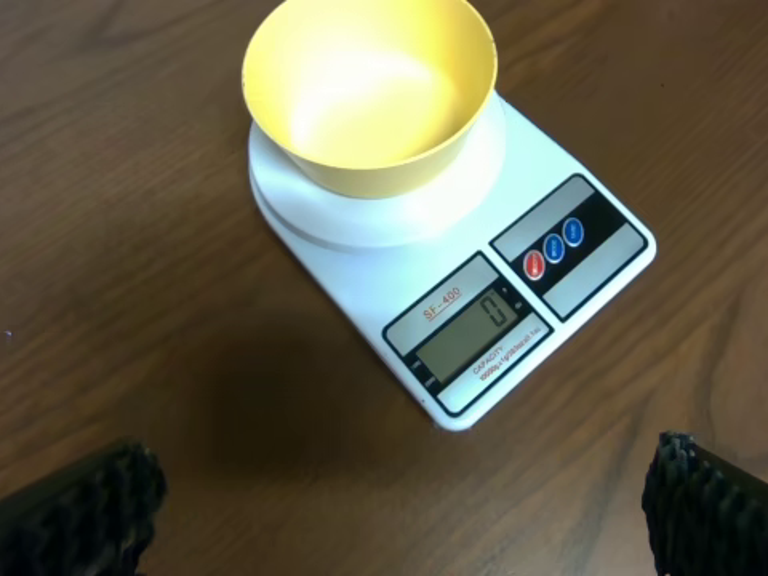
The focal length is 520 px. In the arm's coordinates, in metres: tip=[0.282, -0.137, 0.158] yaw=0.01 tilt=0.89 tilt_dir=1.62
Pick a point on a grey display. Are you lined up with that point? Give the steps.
Grey display: at (487, 319)
Where the gripper would land if lowered vertically: (424, 505)
Gap right in the picture: about 0.032 m
Gap up in the picture: about 0.085 m
Picture right, in the arm's axes = (cos(yaw), sin(yaw)) = (cos(0.01), sin(0.01)) = (1.000, 0.010)
Picture up, in the arm's axes = (-sin(yaw), cos(yaw)) = (-0.010, 1.000)
Move = gap right * picture right + gap up * picture up = 0.032 * (1.000, 0.010) + 0.085 * (-0.010, 1.000) = (0.031, 0.085) m
New position = tip + move = (0.282, -0.137) + (0.031, 0.085) = (0.313, -0.052) m
Distance to move = sqrt(0.031^2 + 0.085^2) = 0.090 m
Lined up (within 0.02 m)? 0.090 >= 0.02, so no
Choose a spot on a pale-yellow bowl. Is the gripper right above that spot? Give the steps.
Pale-yellow bowl: at (368, 71)
Where the gripper would land if lowered vertically: (424, 505)
Gap right in the picture: about -0.029 m
Gap up in the picture: about 0.221 m
Picture right, in the arm's axes = (cos(yaw), sin(yaw)) = (cos(0.01), sin(0.01)) = (1.000, 0.010)
Picture up, in the arm's axes = (-sin(yaw), cos(yaw)) = (-0.010, 1.000)
Move = gap right * picture right + gap up * picture up = -0.029 * (1.000, 0.010) + 0.221 * (-0.010, 1.000) = (-0.031, 0.221) m
New position = tip + move = (0.282, -0.137) + (-0.031, 0.221) = (0.251, 0.084) m
Distance to move = sqrt((-0.031)^2 + 0.221^2) = 0.223 m
Lined up (within 0.02 m)? 0.223 >= 0.02, so no
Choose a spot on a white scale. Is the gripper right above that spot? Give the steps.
White scale: at (469, 266)
Where the gripper would land if lowered vertically: (424, 505)
Gap right in the picture: about 0.024 m
Gap up in the picture: about 0.113 m
Picture right, in the arm's axes = (cos(yaw), sin(yaw)) = (cos(0.01), sin(0.01)) = (1.000, 0.010)
Picture up, in the arm's axes = (-sin(yaw), cos(yaw)) = (-0.010, 1.000)
Move = gap right * picture right + gap up * picture up = 0.024 * (1.000, 0.010) + 0.113 * (-0.010, 1.000) = (0.023, 0.113) m
New position = tip + move = (0.282, -0.137) + (0.023, 0.113) = (0.305, -0.024) m
Distance to move = sqrt(0.023^2 + 0.113^2) = 0.115 m
Lined up (within 0.02 m)? 0.115 >= 0.02, so no
